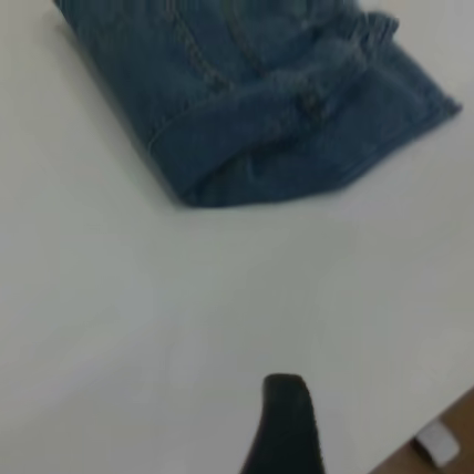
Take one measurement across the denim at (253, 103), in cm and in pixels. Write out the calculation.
Real span ≈ 29.5 cm
Edge pixels: (120, 103), (456, 103)
Span in pixels = 456 - 120 = 336 px
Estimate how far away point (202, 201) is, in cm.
54.2
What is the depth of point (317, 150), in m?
0.556
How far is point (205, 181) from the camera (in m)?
0.539
